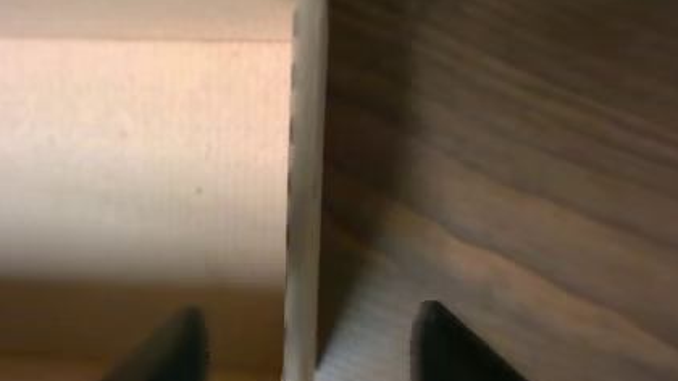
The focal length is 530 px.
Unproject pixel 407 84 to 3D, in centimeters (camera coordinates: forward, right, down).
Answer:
(19.7, 2.6, -4.0)

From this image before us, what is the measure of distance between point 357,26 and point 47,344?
17.9 cm

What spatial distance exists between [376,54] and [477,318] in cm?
11.0

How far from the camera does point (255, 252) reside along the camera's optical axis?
0.207m

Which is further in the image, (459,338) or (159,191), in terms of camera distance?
(159,191)

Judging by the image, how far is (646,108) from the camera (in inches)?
7.84

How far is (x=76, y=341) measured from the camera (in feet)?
0.695

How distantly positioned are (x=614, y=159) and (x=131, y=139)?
18.4 cm

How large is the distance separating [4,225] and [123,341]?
6.8cm

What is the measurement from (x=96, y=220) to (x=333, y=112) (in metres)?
0.104

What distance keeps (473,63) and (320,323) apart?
117mm

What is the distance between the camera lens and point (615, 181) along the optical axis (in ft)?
0.668

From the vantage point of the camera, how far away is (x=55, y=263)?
0.207 m

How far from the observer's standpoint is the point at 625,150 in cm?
20.2

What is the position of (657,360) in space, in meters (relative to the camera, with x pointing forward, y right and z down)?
(0.215, 0.122, 0.065)

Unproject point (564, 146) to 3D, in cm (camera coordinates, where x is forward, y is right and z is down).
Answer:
(20.1, 8.4, -1.7)

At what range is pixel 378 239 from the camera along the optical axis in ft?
0.678

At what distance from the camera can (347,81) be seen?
19.6 cm

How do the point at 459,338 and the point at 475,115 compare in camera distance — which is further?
the point at 475,115

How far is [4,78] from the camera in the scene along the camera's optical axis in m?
0.195
